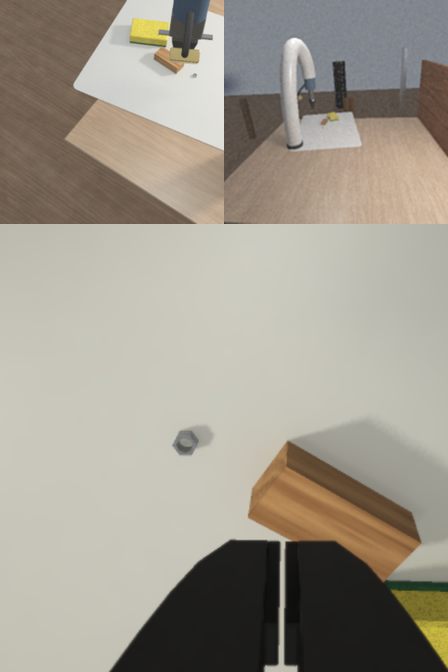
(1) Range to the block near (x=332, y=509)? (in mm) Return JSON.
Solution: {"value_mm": 215}
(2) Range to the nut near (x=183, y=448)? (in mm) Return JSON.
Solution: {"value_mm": 235}
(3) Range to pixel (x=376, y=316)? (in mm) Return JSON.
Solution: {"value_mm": 197}
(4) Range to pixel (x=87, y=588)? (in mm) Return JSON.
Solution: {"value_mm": 287}
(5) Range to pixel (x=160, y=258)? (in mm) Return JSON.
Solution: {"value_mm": 198}
